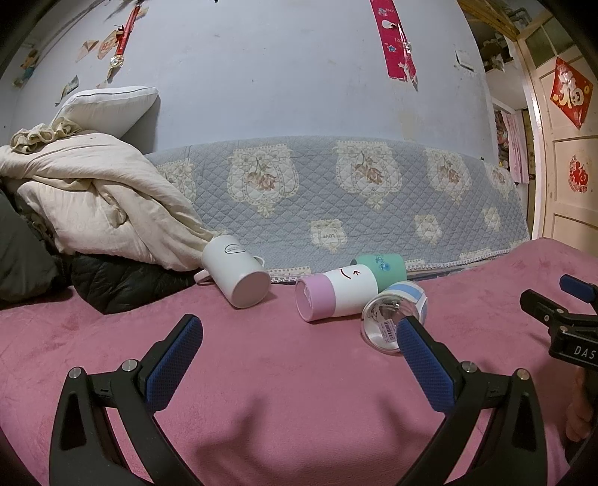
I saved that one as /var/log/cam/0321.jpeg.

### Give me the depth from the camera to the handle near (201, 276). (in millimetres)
418 mm

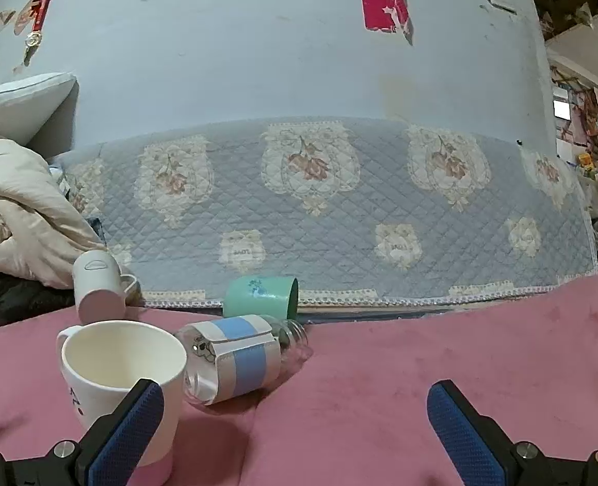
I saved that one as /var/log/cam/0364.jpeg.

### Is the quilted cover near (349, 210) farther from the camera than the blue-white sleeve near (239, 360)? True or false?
True

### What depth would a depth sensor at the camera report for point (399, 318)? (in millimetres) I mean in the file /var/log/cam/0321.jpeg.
243 mm

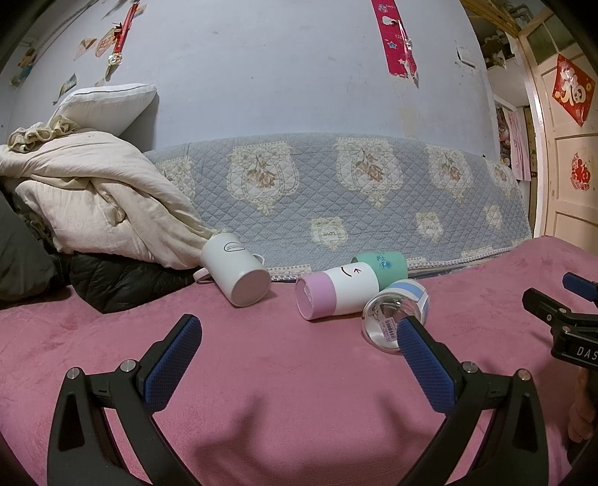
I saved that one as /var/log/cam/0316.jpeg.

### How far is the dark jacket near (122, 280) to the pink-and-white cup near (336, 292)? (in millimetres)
340 mm

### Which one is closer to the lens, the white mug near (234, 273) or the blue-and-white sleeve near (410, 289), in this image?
The blue-and-white sleeve

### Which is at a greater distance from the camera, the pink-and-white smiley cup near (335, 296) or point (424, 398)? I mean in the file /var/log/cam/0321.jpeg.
The pink-and-white smiley cup near (335, 296)

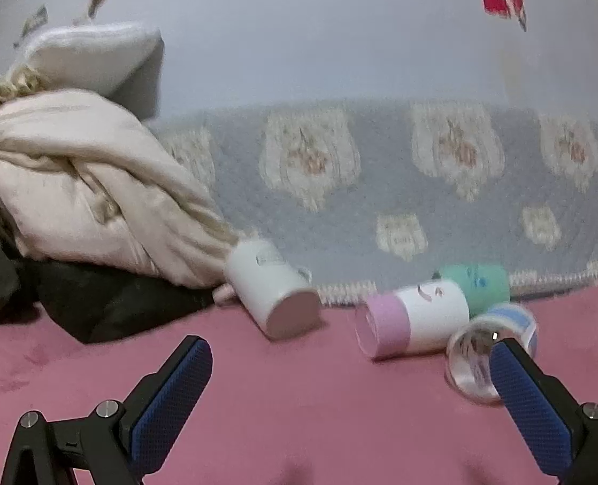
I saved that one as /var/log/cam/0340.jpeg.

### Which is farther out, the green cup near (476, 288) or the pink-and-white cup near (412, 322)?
The green cup

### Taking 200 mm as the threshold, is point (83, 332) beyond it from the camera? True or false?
True

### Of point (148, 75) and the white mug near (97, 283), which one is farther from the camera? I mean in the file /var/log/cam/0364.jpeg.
Point (148, 75)

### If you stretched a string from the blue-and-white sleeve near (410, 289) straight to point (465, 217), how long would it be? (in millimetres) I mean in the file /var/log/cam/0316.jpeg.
497 mm

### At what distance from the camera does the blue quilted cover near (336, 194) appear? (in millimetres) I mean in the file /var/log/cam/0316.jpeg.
581 mm

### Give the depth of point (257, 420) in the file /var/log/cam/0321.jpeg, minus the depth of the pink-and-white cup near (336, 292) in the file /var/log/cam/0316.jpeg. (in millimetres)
-154 mm

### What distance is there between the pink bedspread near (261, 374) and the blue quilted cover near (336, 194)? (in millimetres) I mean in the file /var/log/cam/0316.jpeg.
477 mm

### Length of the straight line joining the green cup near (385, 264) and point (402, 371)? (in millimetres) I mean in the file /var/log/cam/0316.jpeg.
209 mm

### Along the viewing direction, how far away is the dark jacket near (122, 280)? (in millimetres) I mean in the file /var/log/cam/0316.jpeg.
294 mm

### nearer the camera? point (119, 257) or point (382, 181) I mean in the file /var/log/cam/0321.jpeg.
Point (119, 257)

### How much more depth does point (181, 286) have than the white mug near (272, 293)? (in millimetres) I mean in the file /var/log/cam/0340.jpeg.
88 mm

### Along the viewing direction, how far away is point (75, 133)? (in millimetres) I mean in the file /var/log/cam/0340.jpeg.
371 mm

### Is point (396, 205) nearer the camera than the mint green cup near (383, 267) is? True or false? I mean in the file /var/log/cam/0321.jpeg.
False

